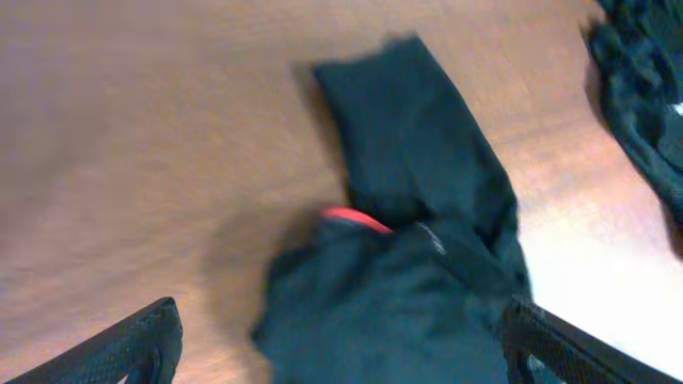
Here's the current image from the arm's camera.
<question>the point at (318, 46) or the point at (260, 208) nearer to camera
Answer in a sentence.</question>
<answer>That would be the point at (260, 208).</answer>
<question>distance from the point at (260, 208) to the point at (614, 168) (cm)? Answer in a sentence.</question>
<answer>My estimate is 40.6 centimetres.</answer>
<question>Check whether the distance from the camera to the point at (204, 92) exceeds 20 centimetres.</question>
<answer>yes</answer>
